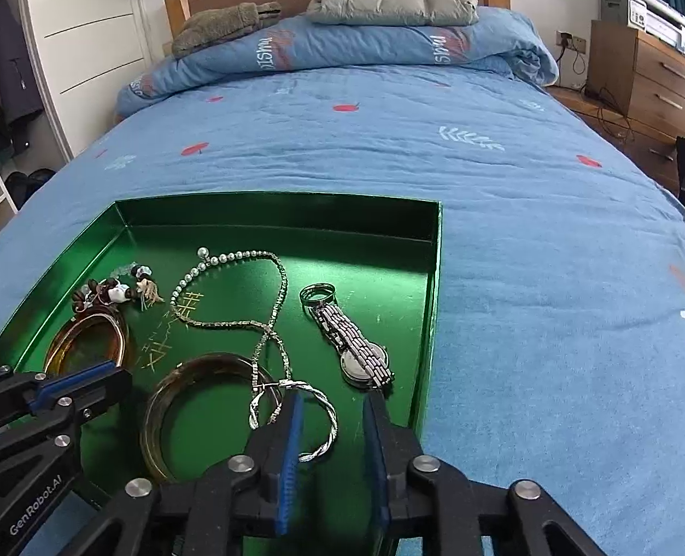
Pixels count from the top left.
| estimated 3D distance, the blue bedspread near <543, 266> to the silver watch near <357, 349> | 6.0 inches |
| distance from camera to point <367, 513> | 4.4 inches |
| farther target (the silver watch near <357, 349>, point <415, 222>) | point <415, 222> |
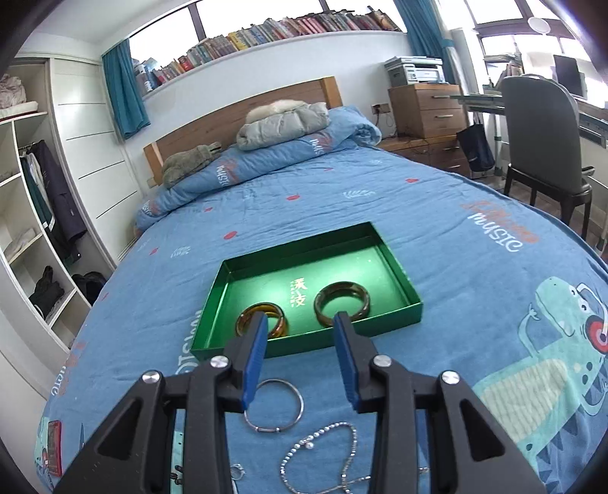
| estimated 3D distance, point <140, 262> to the green tray near <414, 310> | 34.9 inches |
| distance from camera to the green tray near <414, 310> | 9.4 inches |
| farther target (point <314, 241>, point <440, 140>) | point <440, 140> |
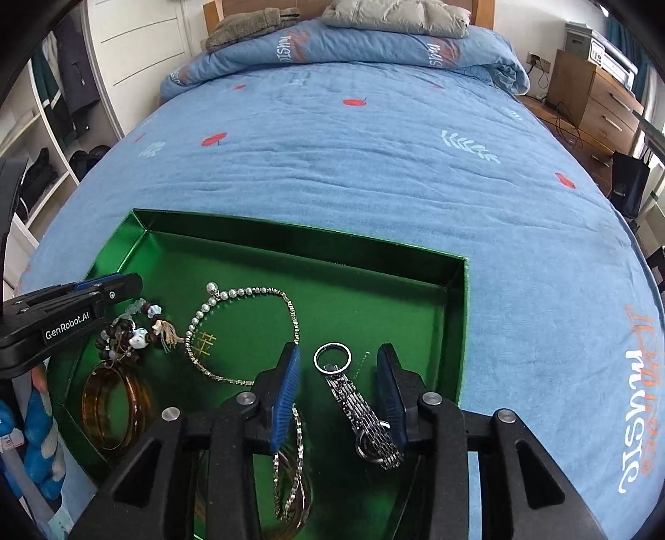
| estimated 3D distance, the keychain near <353, 399> to the green tray near <291, 237> | 4.2 inches |
| distance from camera to point <417, 233> | 7.9 inches |
| farther target (the keychain near <353, 399>, the green tray near <291, 237>) | the green tray |
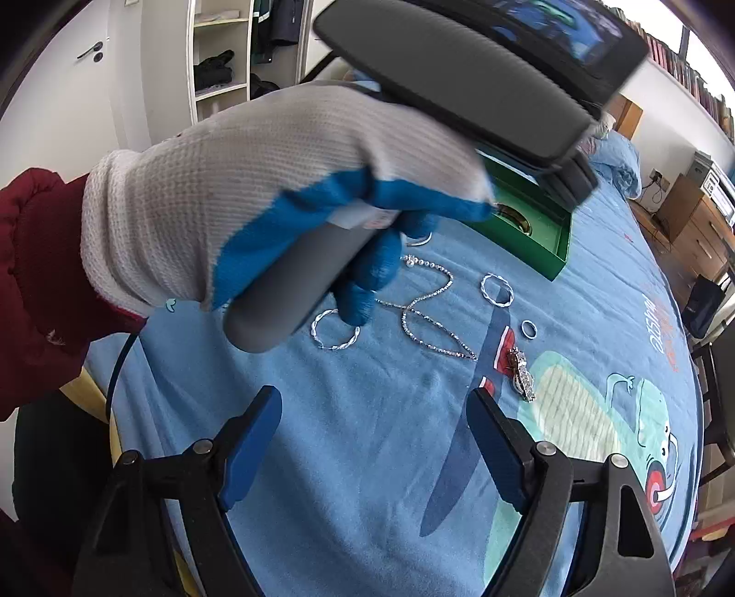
| estimated 3D distance, the blue bedspread near <368, 459> to point <328, 101> | 7.9 inches |
| distance from camera to the blue bedspread near <368, 459> | 7.1 inches |
| farther target (point <390, 459>, point <587, 224>) | point <587, 224> |
